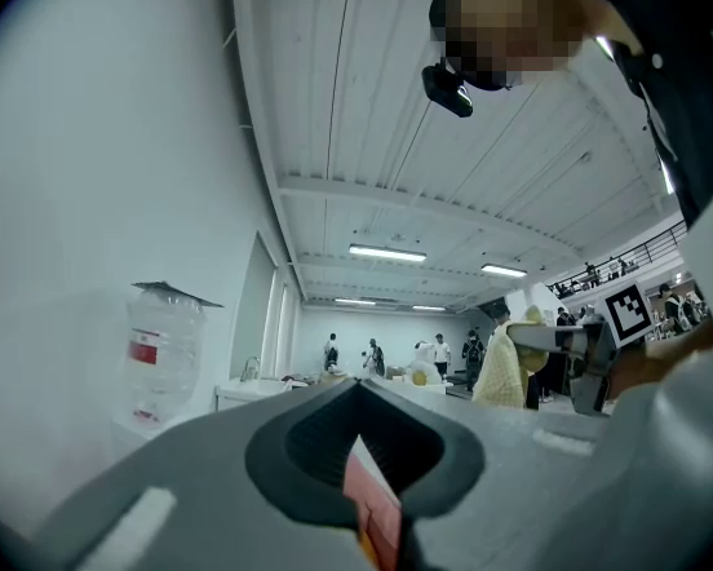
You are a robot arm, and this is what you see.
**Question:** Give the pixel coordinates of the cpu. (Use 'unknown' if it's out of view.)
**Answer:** unknown

**Question:** Point to the cloth, then give the depth in centimeters. (Use 'unknown' if it's out of view.)
**Answer:** [500, 364], 21 cm

